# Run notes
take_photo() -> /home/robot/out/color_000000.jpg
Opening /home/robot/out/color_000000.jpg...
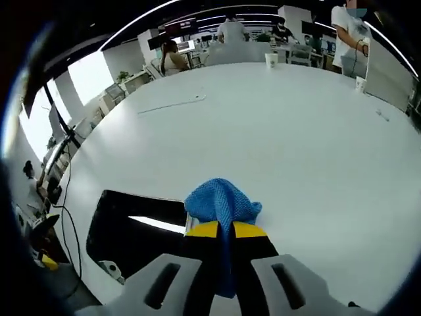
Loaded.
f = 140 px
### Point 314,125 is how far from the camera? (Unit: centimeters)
~25.1 cm

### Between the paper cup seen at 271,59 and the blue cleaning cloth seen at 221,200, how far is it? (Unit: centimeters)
~80.1 cm

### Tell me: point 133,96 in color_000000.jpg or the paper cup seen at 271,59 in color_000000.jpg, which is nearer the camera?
The paper cup seen at 271,59 in color_000000.jpg

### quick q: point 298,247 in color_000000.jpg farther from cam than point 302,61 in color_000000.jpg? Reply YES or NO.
NO

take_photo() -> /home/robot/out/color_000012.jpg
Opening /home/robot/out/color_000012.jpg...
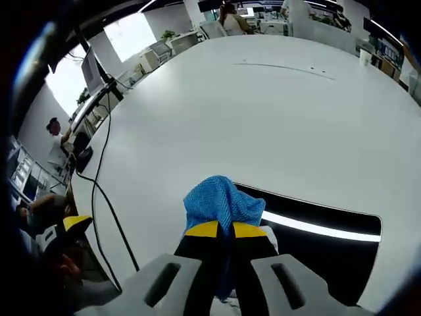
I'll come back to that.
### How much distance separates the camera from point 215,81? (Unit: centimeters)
~29.7 cm

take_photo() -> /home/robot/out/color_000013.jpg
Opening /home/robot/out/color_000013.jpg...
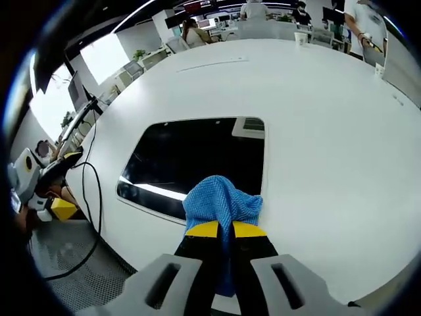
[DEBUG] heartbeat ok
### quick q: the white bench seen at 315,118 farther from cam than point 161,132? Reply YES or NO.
NO

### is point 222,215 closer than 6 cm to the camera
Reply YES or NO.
NO

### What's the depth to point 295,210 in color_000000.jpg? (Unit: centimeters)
~14.9 cm

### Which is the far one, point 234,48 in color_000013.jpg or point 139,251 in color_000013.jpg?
Point 234,48 in color_000013.jpg

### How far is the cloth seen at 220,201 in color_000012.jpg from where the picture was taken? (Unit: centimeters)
~11.0 cm

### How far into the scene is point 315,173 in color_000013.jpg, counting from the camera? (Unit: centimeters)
~13.7 cm

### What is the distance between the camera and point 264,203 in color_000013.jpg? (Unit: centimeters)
~13.6 cm

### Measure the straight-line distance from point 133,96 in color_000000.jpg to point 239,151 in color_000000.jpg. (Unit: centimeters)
~86.8 cm

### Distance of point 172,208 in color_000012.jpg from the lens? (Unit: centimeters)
~15.7 cm

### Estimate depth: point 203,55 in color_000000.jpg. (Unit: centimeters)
~255.6 cm

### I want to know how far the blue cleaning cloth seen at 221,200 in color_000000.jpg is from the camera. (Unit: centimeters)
~10.9 cm

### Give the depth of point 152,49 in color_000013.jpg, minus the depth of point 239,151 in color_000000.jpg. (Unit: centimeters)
262.4 cm

